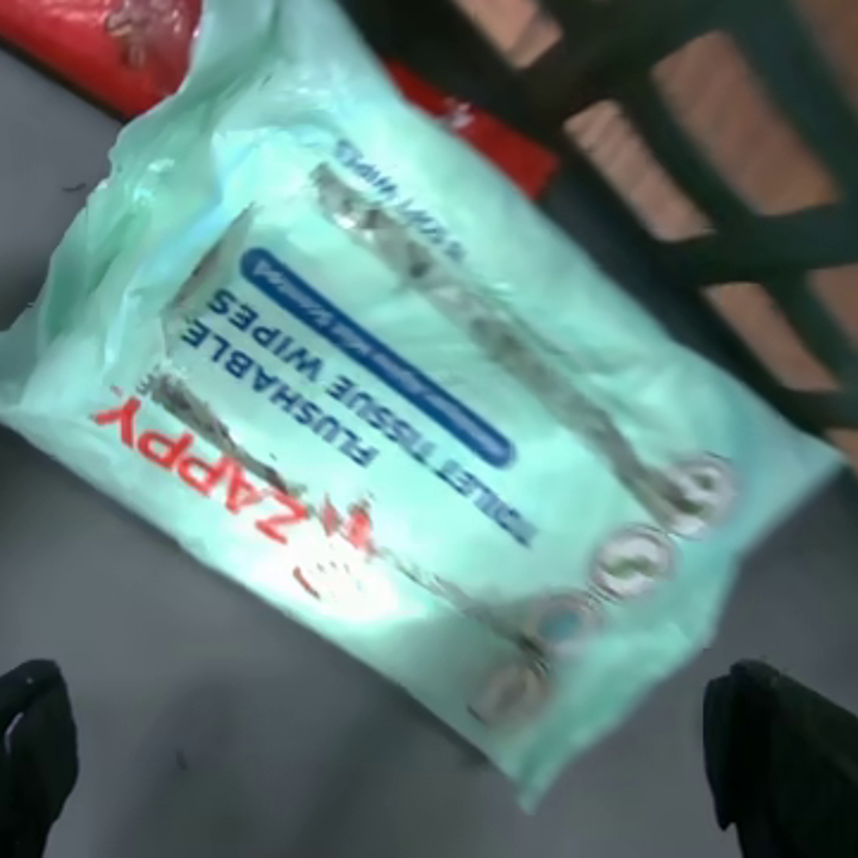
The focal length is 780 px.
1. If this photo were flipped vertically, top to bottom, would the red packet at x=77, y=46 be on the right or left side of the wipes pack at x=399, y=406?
Left
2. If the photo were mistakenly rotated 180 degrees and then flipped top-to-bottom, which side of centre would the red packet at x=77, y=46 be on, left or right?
Right
